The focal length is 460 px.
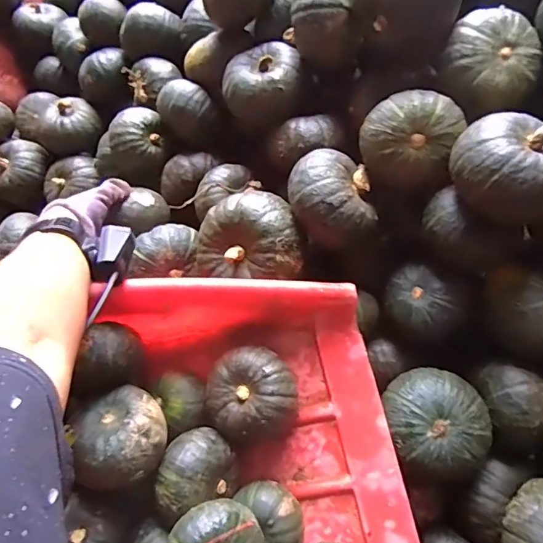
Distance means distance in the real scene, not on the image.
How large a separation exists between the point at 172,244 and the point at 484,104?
0.384 metres

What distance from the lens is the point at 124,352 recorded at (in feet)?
1.524

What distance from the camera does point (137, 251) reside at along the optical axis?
56.2 centimetres

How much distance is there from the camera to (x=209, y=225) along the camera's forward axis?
1.698ft

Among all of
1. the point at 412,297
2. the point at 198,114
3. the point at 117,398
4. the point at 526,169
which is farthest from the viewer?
the point at 198,114

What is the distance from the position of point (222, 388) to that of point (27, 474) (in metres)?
0.254

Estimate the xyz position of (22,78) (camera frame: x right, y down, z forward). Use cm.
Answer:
(-45.1, -35.0, 82.9)

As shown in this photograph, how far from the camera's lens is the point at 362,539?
0.455 meters

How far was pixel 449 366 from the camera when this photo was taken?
0.516 meters

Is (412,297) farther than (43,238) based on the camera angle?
Yes

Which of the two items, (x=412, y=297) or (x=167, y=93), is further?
(x=167, y=93)

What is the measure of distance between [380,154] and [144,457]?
1.252ft

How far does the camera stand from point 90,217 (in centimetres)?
50.3

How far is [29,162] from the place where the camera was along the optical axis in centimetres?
73.8

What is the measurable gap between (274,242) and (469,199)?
19.6cm

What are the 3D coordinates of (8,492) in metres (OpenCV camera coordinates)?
(-0.126, 0.106, 0.220)

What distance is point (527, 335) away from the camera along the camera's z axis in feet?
1.511

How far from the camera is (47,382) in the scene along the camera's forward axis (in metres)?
0.281

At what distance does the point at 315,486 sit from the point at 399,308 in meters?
0.212

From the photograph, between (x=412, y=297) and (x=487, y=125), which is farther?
(x=412, y=297)

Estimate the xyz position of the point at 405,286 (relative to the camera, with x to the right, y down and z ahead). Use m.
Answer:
(0.153, 0.017, 0.522)

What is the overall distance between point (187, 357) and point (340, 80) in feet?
1.271

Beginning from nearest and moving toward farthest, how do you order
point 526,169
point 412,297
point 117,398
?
1. point 526,169
2. point 117,398
3. point 412,297
